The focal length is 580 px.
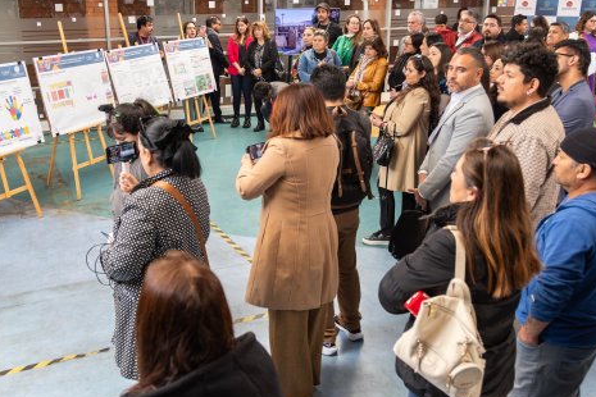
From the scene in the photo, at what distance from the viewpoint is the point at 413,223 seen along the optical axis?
2.97 m

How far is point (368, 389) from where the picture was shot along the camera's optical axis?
10.6ft

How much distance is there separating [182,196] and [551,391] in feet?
5.27

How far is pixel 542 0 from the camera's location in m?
11.3

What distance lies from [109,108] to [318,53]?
360cm

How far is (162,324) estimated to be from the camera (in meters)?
1.28

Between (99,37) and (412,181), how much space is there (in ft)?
22.1

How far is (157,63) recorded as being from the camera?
739cm

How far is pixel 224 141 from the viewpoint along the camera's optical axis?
812 centimetres

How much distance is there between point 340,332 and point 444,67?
2928mm

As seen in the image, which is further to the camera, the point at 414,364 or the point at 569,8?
the point at 569,8

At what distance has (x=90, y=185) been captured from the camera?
641 cm

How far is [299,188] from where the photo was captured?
2592 mm

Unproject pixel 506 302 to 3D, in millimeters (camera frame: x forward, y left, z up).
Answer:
(1904, -655, -328)

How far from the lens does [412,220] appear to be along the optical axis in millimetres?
2964

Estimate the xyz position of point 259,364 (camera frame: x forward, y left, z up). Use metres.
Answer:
(1.33, 0.09, -0.38)

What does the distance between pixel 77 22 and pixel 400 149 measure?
6.70m

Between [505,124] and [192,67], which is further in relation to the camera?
[192,67]

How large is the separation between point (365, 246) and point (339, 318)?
1.37 m

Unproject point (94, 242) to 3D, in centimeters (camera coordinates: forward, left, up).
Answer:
(496, 179, -39)

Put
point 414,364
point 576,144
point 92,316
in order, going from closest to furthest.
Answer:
point 414,364 < point 576,144 < point 92,316

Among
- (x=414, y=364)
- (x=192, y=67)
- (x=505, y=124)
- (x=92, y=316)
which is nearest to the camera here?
(x=414, y=364)

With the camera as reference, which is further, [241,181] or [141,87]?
[141,87]
